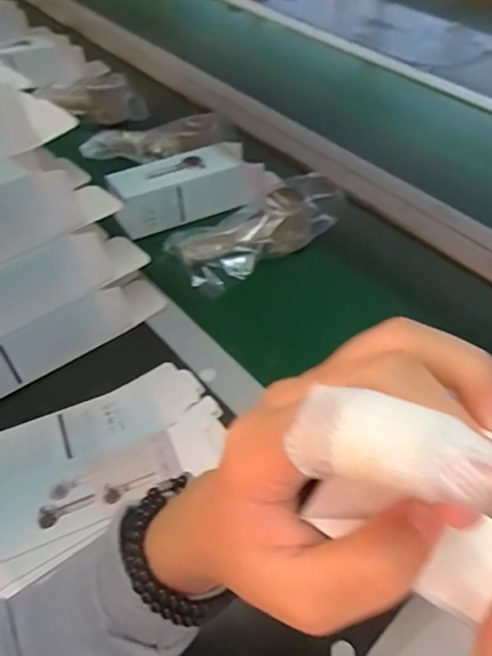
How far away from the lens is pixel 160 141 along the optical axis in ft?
2.512

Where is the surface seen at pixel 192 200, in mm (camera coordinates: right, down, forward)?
(-66, -161, 692)

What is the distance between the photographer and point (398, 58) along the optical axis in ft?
3.906

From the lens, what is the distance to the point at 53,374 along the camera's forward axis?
20.86 inches

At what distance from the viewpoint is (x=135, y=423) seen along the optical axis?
46.6cm

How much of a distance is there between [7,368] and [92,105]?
0.530 meters

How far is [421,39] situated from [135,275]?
96.5cm

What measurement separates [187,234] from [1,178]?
247 mm

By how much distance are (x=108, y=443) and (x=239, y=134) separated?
502 mm

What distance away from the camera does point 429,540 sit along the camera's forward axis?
142 mm

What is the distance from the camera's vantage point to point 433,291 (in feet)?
2.247

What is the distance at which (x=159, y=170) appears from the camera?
2.197 feet

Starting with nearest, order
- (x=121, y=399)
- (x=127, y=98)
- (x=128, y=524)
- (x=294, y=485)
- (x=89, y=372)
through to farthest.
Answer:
(x=294, y=485)
(x=128, y=524)
(x=121, y=399)
(x=89, y=372)
(x=127, y=98)

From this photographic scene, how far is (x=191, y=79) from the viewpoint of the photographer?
0.915 metres

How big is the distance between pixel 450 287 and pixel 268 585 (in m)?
0.594

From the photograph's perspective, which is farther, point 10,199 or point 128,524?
point 10,199

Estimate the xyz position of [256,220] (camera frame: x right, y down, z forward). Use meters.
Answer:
(0.014, -0.123, 0.626)

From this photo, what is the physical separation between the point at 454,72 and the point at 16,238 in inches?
42.64

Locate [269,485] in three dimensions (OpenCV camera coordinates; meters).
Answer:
(0.006, 0.042, 0.139)

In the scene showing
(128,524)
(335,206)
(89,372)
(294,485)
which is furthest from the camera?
(335,206)

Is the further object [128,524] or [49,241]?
[49,241]

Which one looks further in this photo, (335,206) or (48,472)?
(335,206)

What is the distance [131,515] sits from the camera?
237mm
